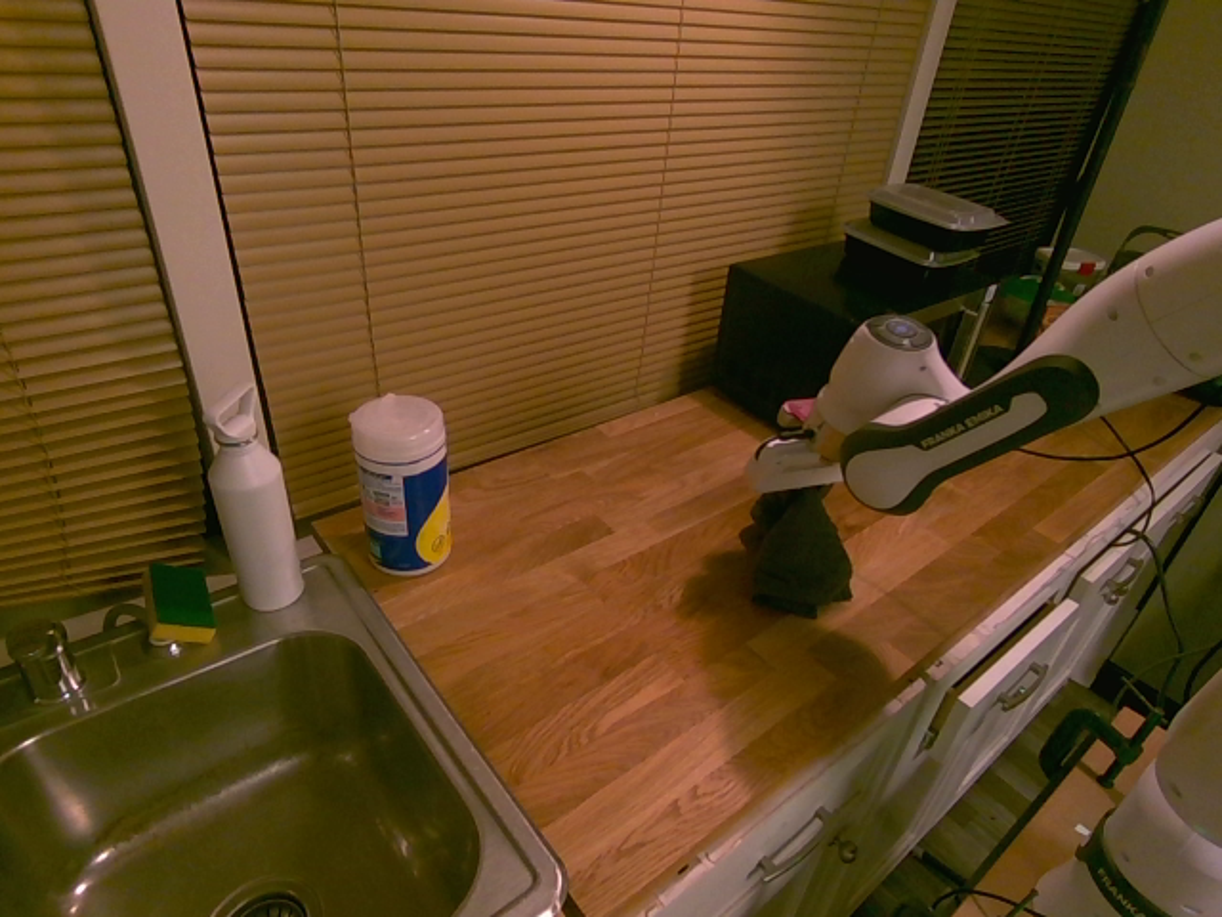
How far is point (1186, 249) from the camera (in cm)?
55.4
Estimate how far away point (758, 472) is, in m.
0.92
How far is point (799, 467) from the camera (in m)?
0.92
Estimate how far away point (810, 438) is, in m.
0.90
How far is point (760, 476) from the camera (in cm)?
91.9
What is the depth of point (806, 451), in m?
0.90
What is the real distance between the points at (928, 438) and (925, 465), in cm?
2.8
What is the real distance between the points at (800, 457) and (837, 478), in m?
0.09
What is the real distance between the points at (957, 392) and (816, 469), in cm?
20.2
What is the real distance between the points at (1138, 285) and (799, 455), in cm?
39.0
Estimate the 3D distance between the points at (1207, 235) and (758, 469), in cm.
48.2
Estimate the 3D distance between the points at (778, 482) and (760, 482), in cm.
2.5
